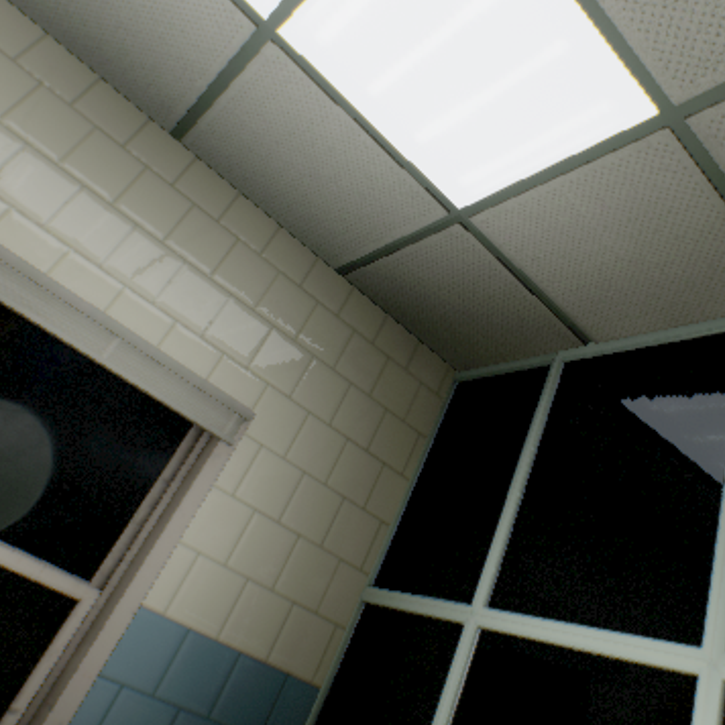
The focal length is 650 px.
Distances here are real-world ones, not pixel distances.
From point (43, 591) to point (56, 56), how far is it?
215 cm

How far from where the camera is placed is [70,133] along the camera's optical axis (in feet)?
9.40

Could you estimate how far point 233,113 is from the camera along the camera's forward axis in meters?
2.73

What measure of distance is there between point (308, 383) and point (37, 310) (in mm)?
1185

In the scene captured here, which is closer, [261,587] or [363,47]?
[363,47]

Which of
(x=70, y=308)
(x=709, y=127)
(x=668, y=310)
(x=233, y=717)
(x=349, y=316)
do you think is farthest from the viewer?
(x=349, y=316)

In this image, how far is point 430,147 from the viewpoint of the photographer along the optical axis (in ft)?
7.79

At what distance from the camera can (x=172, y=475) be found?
3.08 meters

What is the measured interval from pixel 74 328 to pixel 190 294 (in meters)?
0.50

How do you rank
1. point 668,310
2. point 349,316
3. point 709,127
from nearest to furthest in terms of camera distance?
point 709,127 → point 668,310 → point 349,316

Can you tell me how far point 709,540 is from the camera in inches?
79.6

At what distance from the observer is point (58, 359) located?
2920mm

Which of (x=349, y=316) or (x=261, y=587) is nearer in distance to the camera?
(x=261, y=587)

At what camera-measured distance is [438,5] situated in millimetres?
1855

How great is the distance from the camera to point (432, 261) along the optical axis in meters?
2.99

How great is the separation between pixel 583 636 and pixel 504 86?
6.01 feet

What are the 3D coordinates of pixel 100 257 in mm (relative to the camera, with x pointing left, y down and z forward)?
(1057, -456, 2873)

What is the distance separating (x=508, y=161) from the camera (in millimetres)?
2255

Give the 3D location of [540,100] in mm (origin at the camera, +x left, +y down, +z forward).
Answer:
(-579, -852, 1969)

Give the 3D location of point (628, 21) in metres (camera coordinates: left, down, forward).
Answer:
(-0.73, -0.95, 1.62)

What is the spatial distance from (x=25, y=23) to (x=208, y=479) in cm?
205

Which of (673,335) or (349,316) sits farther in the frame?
(349,316)

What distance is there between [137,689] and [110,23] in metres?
2.55
